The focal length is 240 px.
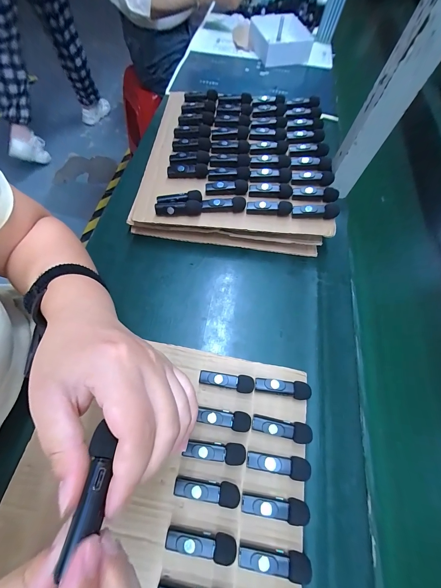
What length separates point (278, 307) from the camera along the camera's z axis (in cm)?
34.2

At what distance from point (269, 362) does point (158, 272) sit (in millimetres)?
203

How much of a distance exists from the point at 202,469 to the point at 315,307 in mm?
243

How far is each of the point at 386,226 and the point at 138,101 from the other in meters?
1.11

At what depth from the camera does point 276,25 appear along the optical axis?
646mm

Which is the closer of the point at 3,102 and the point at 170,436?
the point at 170,436

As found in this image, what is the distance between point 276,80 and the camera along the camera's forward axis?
572 millimetres

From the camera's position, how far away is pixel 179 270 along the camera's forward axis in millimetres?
365

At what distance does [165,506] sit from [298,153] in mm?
503

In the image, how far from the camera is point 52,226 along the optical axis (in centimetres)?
28.6

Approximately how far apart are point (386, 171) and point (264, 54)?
1.558 ft

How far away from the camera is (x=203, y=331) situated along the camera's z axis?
325 mm

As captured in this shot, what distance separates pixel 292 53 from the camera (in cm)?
59.5

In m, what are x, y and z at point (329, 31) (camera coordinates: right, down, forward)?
(0.292, -0.701, 0.645)

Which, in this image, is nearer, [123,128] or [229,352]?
[229,352]

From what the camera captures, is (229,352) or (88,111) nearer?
(229,352)

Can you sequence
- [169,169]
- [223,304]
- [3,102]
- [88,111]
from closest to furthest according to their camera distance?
[223,304]
[169,169]
[3,102]
[88,111]

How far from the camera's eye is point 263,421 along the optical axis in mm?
265

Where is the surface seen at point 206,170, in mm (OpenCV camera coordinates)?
(-22, -192, 378)

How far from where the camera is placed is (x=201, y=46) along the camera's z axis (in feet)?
2.15

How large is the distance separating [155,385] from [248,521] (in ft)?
0.68

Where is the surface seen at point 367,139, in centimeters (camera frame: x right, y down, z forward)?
(20.3, -21.3, 33.5)

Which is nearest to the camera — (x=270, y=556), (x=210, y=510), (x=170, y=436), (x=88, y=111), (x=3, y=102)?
(x=170, y=436)
